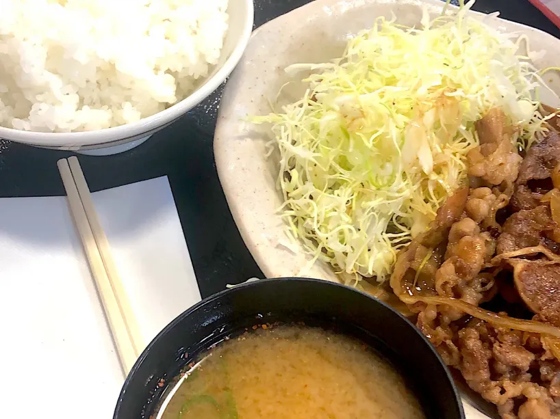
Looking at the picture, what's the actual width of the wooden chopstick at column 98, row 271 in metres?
0.005 m.
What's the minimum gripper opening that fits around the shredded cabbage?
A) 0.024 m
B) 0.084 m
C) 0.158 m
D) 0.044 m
B
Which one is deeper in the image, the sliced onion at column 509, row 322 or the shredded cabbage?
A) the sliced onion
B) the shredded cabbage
B
